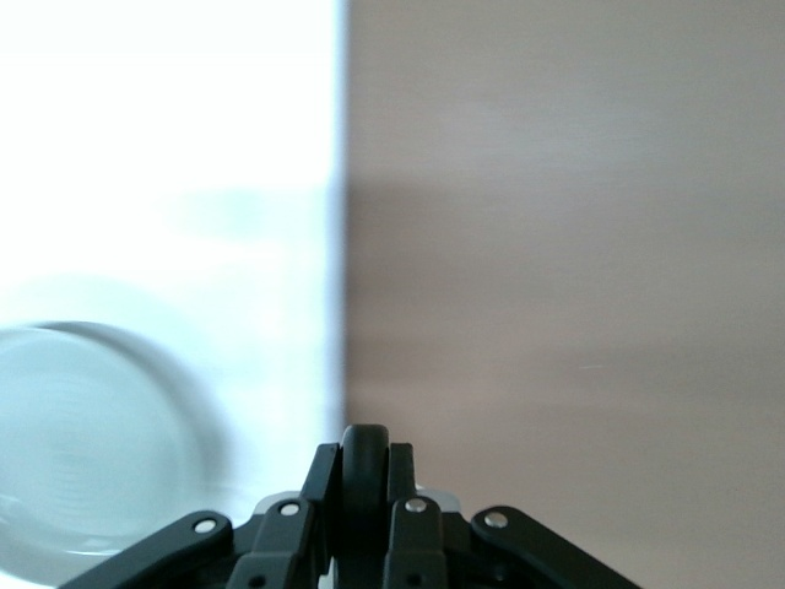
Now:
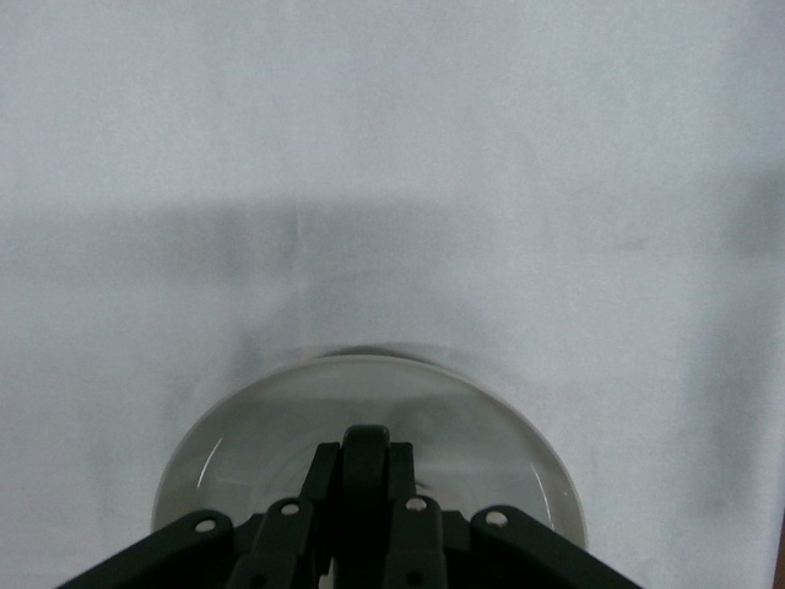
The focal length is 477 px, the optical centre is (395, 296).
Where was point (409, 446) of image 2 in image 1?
on the gripper
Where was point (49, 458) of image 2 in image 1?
out of view
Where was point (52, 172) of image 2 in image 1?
out of view
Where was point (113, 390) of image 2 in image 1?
out of view
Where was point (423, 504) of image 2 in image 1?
on the gripper
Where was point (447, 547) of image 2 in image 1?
on the gripper
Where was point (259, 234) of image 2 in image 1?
out of view
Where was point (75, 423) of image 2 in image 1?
out of view
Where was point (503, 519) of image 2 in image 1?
on the gripper
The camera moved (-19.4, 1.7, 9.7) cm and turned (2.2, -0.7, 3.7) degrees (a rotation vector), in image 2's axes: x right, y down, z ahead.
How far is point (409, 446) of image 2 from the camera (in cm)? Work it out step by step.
In image 1: it moves with the camera, so can't triangulate
Depth ≈ 15.6 cm
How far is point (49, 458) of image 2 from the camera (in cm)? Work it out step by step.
In image 1: out of view, so can't triangulate
Depth ≈ 21.8 cm
